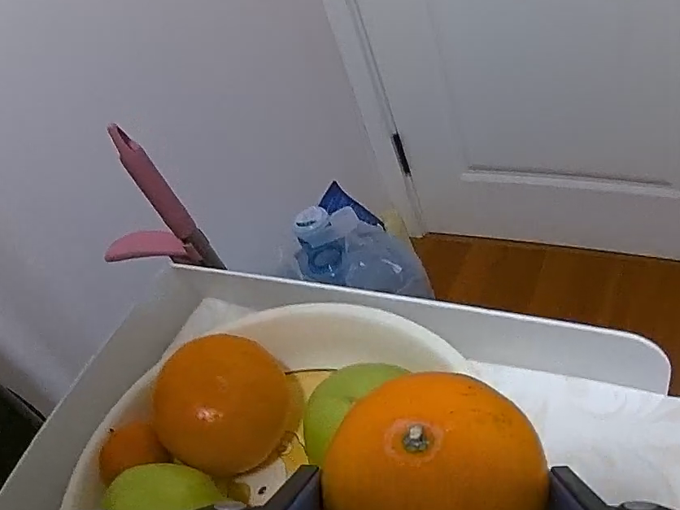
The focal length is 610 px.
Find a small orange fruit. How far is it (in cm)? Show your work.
Position in the image: (433, 467)
Endpoints: (322, 484), (547, 484)
Span in the image = 547 − 322 = 225 px
Real span ≈ 4.9 cm
Distance = focal length × real span ÷ span in the image = 610 × 4.9 ÷ 225 = 13.3 cm
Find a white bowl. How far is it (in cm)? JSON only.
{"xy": [302, 335], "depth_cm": 28.0}
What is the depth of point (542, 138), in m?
1.184
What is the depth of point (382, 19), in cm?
109.1
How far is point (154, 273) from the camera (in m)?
0.865
